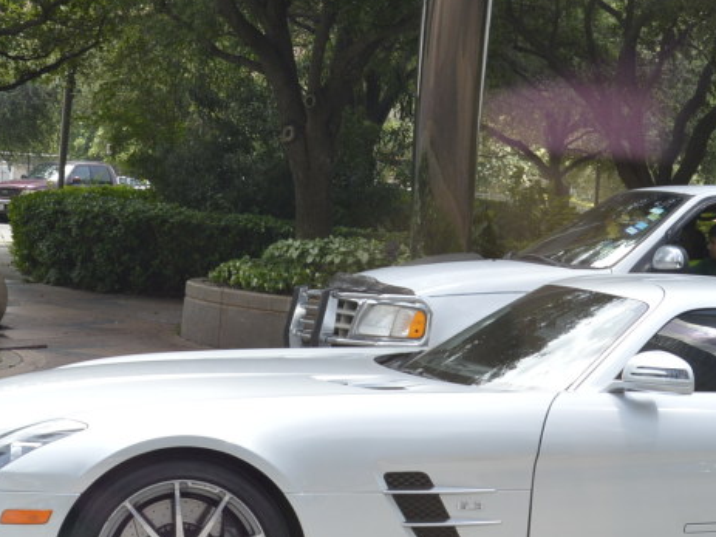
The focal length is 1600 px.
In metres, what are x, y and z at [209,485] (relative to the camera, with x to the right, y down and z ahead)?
(-0.48, 0.70, 5.19)

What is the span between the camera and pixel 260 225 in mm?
21616

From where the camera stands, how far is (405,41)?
72.7ft

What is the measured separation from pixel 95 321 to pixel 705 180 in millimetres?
16587

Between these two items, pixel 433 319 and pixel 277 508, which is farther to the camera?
pixel 433 319

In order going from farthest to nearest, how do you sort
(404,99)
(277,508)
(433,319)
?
(404,99) → (433,319) → (277,508)

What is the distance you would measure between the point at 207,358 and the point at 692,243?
177 inches

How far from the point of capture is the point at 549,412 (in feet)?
17.9

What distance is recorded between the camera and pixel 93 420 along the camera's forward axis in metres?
5.26

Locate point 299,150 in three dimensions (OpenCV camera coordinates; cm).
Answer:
(-68, -137, 1856)

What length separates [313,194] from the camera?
60.7ft

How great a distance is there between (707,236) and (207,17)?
39.0ft

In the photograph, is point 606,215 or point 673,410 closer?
point 673,410

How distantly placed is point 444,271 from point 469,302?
593 millimetres

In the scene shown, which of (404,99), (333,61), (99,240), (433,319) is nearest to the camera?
(433,319)

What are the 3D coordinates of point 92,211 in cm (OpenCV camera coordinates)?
(-377, -82, 2283)

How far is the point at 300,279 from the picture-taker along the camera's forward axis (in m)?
15.4

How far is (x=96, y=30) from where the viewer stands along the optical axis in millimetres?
26578

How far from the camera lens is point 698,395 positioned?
224 inches

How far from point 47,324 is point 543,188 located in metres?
15.0

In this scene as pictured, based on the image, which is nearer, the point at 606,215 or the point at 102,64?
the point at 606,215

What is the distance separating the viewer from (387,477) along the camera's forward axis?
527 cm

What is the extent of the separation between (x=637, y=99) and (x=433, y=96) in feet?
32.5
